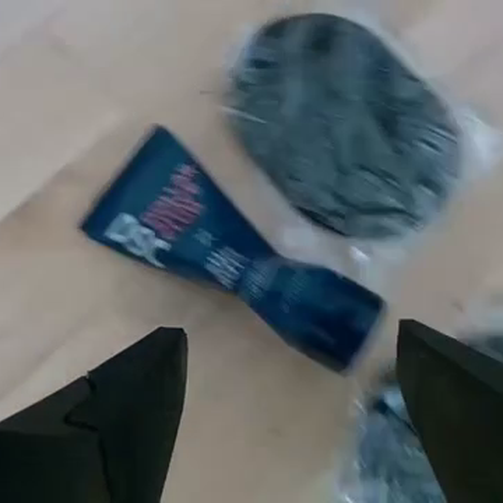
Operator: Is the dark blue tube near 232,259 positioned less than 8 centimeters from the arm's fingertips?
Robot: Yes.
